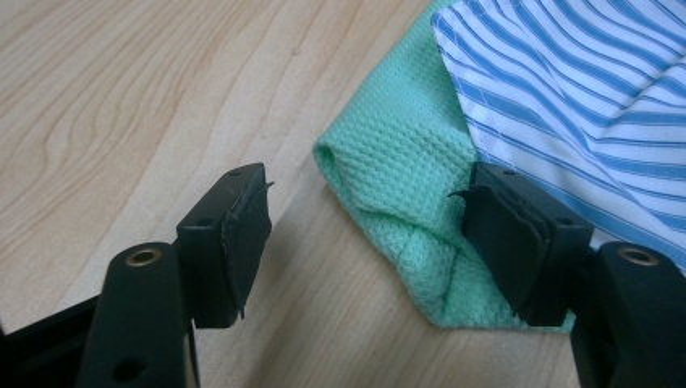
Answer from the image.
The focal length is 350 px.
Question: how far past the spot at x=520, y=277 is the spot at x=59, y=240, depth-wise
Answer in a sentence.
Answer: The camera's distance to the spot at x=59, y=240 is greater than its distance to the spot at x=520, y=277 by 3.9cm.

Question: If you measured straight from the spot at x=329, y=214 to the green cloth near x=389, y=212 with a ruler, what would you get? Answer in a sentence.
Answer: Measured point to point, the spot at x=329, y=214 and the green cloth near x=389, y=212 are 3.2cm apart.

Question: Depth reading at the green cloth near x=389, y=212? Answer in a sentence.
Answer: Measured from the camera, the green cloth near x=389, y=212 is 8.5cm away.

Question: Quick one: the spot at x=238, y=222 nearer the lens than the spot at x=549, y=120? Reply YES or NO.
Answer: YES

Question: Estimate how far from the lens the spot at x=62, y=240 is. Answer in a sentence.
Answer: Along the camera's viewing axis, the spot at x=62, y=240 is 10.8cm out.

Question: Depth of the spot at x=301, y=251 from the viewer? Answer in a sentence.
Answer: The spot at x=301, y=251 has a depth from the camera of 10.8cm.

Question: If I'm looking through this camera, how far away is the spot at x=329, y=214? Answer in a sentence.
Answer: The distance from the camera to the spot at x=329, y=214 comes out to 11.3cm.

